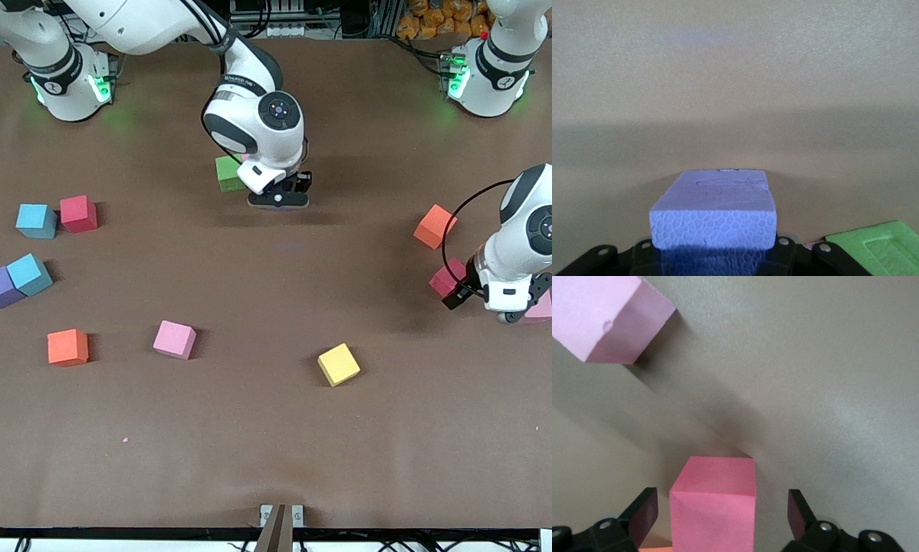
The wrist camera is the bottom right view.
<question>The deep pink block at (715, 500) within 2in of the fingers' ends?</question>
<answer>Yes.</answer>
